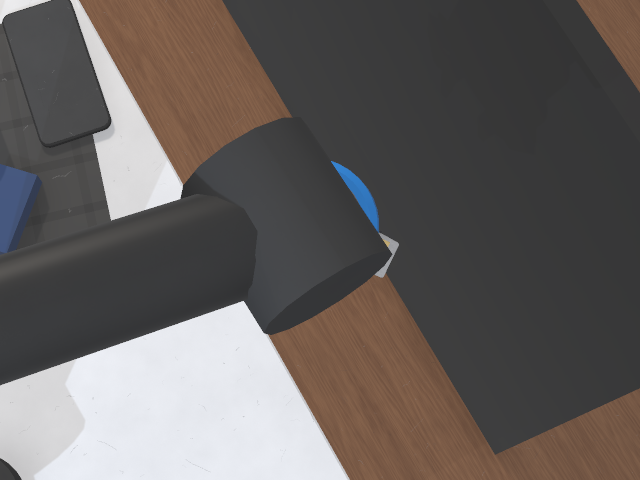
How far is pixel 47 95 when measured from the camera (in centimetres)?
111.2

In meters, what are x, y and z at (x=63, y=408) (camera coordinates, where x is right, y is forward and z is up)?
(-0.239, 1.041, -0.157)

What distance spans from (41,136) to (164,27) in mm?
811

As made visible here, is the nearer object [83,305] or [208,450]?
[83,305]

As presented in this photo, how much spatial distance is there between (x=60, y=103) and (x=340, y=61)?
0.38 m

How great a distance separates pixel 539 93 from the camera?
2.776ft

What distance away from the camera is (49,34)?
1130 mm

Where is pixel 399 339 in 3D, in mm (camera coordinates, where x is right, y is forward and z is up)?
(124, 1738, -155)

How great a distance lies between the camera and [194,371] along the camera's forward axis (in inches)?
41.40

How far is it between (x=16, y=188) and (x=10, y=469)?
0.870ft

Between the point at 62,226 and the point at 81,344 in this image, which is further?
the point at 62,226

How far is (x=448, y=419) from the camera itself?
1.71 m

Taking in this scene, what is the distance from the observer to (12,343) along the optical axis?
0.48 m

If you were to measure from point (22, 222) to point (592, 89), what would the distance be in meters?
0.57

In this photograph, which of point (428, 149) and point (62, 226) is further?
point (428, 149)

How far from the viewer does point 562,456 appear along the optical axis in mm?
1695

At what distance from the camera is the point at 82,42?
1.13 metres

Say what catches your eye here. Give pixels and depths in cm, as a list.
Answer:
- phone [56, 72]: 111.9 cm
